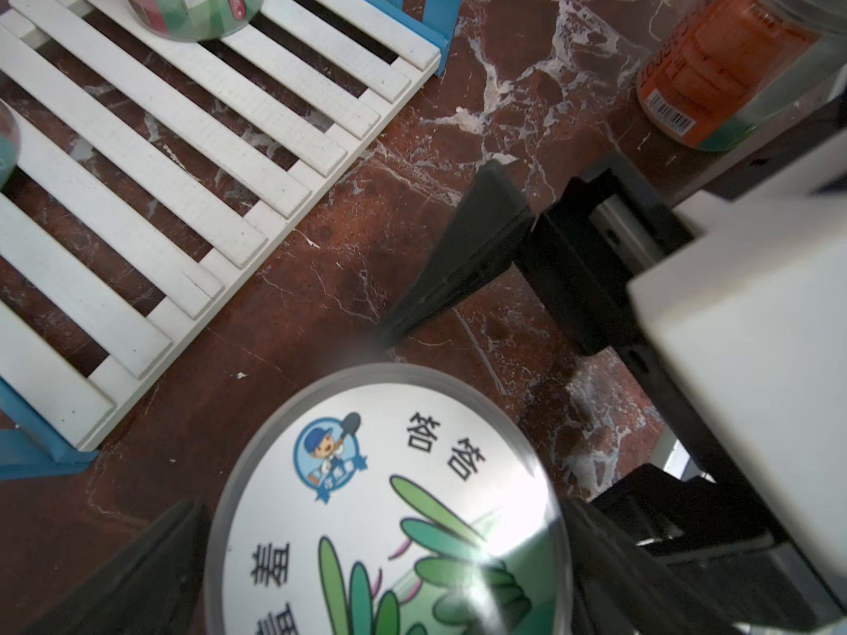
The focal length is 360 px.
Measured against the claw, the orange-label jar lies right.
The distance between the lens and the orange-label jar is 19.4 cm.
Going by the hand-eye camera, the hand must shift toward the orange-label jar up.
